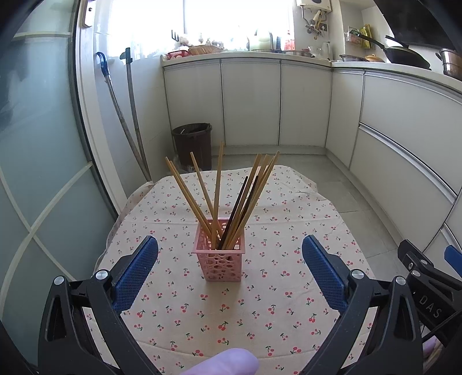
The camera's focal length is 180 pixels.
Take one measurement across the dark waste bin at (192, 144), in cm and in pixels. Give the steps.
True size ≈ 22.0 cm
Edge pixels: (175, 147), (211, 146)
Size in the image = √((211 - 175)² + (147 - 146)²) = 36 px
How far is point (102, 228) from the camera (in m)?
0.394
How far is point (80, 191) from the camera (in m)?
0.315
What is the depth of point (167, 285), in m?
0.288
